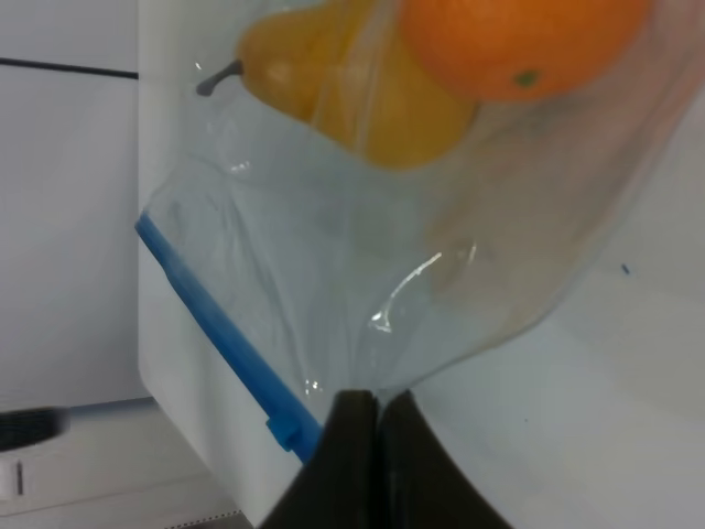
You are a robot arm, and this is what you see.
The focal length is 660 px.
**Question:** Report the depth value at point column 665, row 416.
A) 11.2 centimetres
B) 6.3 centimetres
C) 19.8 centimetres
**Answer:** C)

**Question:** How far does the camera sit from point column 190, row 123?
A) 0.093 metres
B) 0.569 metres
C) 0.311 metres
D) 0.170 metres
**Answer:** B)

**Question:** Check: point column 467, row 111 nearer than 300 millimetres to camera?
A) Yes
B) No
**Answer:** A)

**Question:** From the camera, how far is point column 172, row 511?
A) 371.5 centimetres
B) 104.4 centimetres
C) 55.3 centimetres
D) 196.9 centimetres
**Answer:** B)

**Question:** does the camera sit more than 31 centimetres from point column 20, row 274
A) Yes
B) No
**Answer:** A)

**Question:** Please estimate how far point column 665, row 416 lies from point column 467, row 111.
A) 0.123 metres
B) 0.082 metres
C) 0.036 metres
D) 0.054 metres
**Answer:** A)

